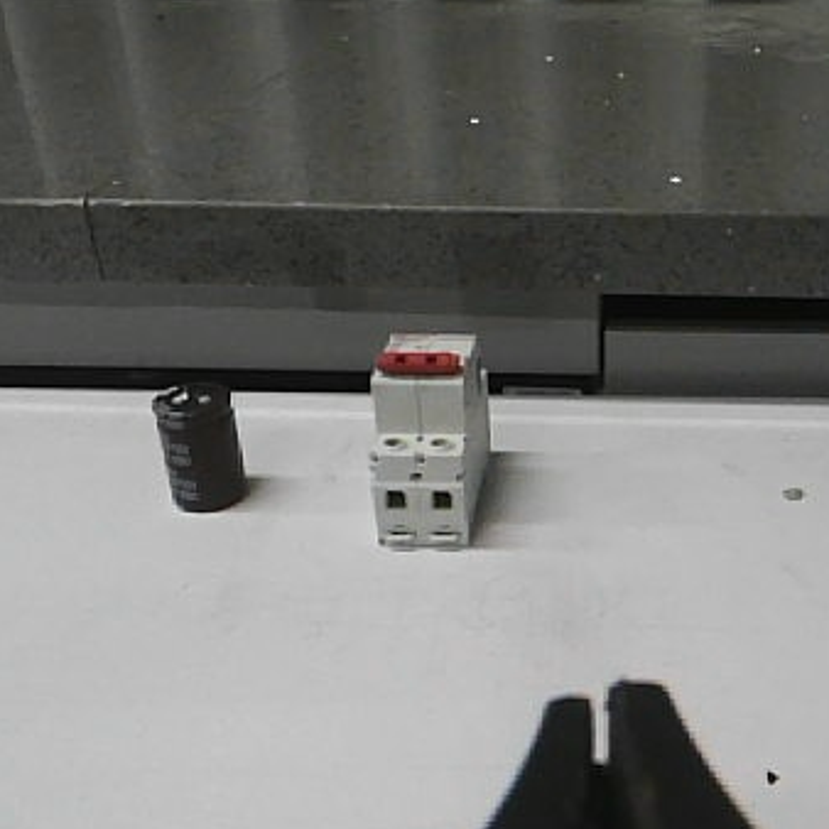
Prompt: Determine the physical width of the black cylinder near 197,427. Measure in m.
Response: 0.028 m, roughly.

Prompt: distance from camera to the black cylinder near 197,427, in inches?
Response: Its depth is about 18.7 in.

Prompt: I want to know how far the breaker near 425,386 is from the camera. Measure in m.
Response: 0.452 m or so.

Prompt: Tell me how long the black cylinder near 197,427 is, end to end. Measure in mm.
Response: It measures roughly 51 mm.

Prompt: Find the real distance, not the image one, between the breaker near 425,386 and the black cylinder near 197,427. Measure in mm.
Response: Around 97 mm, point to point.

